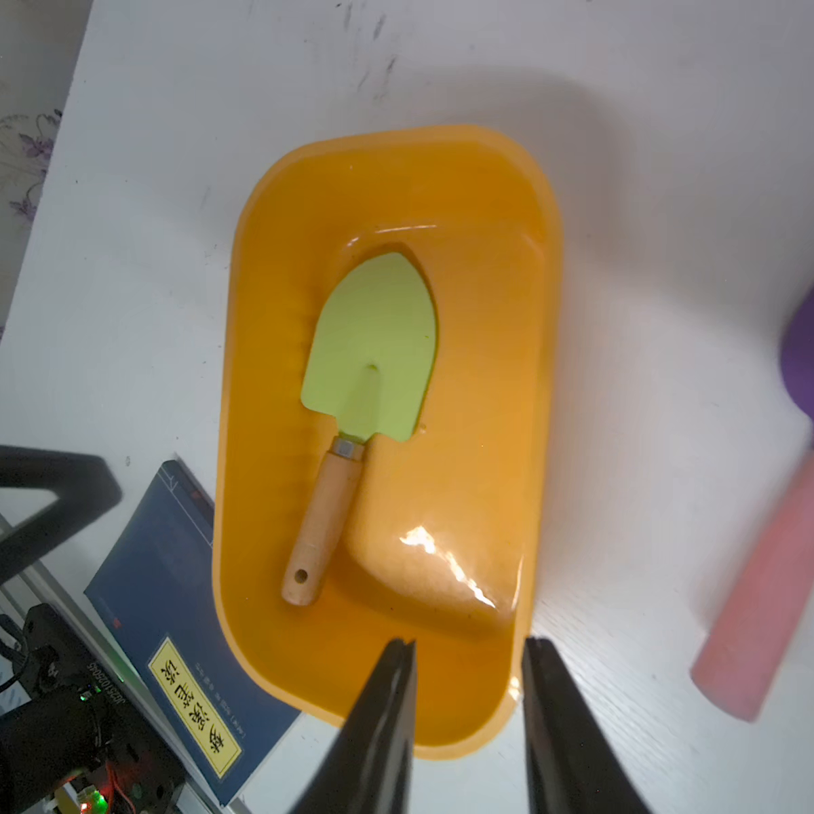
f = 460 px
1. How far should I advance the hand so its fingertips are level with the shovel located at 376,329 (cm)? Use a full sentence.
Moving straight along its axis, the tool tip reaches the level of the shovel located at 376,329 after 18.5 cm.
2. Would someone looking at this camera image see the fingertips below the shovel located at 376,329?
Yes.
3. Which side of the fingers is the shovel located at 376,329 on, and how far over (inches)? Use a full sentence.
For the fingers to line up with the shovel located at 376,329, the hand should shift 1.8 in to the left.
